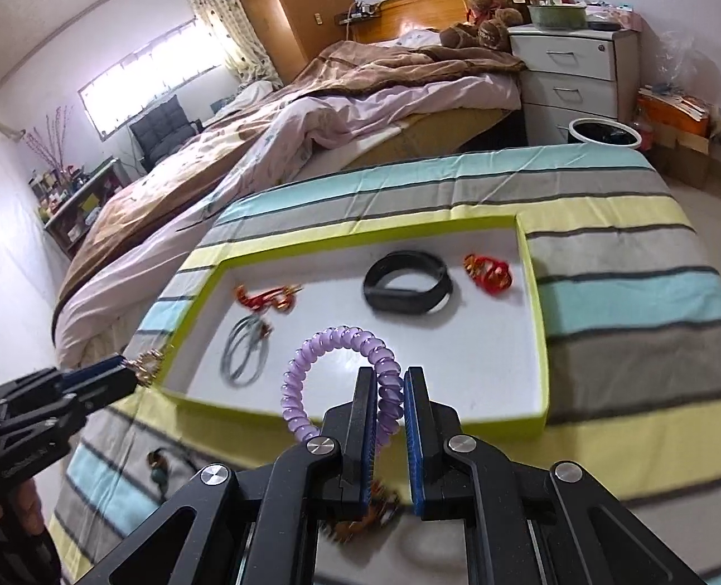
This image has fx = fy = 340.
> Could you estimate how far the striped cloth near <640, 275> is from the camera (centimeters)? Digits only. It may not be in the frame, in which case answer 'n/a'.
18.2
